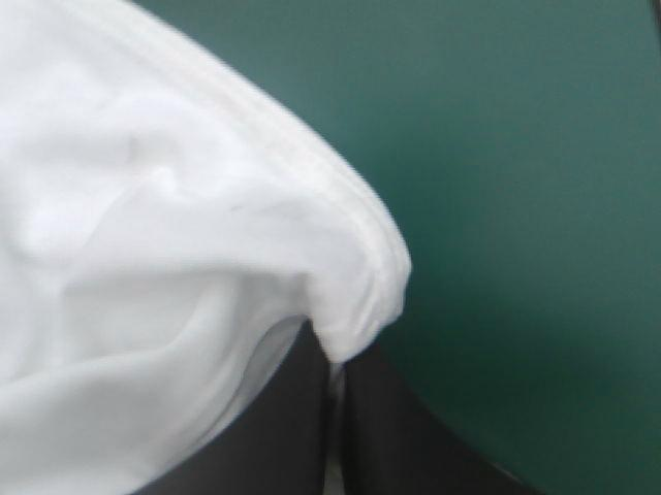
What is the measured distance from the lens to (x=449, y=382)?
0.133 meters

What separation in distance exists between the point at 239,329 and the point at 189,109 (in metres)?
0.055

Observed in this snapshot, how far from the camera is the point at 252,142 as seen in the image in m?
0.124

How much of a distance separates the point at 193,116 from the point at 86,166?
0.030m

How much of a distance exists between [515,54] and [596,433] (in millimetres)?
97

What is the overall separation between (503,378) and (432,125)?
0.221ft

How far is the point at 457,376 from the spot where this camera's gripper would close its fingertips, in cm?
3.4

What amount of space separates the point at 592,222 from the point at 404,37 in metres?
0.065

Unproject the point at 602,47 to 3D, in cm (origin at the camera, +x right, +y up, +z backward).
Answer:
(6.5, 4.2, -12.3)

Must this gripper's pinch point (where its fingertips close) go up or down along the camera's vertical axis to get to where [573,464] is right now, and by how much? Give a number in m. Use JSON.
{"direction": "down", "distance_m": 0.029}

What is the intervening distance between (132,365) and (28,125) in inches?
2.56

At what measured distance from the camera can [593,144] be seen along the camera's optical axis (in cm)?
12.5

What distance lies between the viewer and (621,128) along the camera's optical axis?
12.4 centimetres

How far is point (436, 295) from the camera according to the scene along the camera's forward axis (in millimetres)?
132

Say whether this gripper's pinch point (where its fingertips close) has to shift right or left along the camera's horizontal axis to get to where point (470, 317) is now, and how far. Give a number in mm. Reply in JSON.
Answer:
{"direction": "right", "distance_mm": 35}

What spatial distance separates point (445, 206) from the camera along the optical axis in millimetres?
129

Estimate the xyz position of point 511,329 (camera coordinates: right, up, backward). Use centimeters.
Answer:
(4.6, -2.7, -13.1)

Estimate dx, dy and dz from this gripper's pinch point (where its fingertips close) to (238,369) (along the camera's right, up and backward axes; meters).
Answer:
(-0.023, -0.003, 0.000)

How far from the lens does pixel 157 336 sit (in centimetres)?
12.5

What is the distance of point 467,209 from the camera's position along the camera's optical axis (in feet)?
0.422

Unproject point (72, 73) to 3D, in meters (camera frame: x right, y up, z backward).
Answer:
(-0.065, 0.038, -0.130)

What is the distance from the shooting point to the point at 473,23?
126mm
